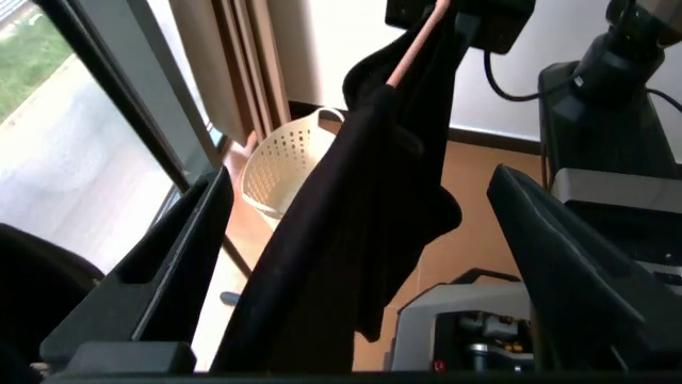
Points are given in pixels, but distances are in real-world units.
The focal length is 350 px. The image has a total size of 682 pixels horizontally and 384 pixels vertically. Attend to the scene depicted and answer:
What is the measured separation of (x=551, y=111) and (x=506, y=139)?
3.797 ft

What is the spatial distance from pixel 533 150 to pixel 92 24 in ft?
5.460

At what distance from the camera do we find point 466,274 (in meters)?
1.097

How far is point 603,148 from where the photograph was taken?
18.35 inches

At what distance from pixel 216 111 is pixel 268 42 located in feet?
1.260

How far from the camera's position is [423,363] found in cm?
94.2

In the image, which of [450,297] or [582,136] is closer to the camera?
[582,136]

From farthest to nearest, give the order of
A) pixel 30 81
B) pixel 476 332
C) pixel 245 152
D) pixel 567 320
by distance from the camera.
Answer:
1. pixel 245 152
2. pixel 476 332
3. pixel 30 81
4. pixel 567 320

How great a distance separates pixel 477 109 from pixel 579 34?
443mm

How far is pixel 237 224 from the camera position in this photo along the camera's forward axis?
143.0cm

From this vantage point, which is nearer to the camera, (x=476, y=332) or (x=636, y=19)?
(x=636, y=19)

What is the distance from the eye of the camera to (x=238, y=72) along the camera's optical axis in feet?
4.057

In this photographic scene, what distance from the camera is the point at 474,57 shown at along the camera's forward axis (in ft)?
4.203

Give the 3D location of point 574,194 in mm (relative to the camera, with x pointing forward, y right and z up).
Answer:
(436, 300, -2)

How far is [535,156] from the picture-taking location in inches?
62.51

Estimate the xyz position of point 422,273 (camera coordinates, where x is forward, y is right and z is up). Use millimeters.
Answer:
(1309, 317, -305)

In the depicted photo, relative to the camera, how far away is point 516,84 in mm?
1349

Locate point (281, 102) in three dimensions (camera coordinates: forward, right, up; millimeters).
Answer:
(1391, -231, 364)

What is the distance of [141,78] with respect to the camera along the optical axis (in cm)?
83.1

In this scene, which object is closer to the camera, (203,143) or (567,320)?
(567,320)

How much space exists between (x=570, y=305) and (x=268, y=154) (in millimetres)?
1214

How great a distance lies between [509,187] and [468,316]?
100.4cm

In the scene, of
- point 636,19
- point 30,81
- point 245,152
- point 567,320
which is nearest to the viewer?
point 567,320
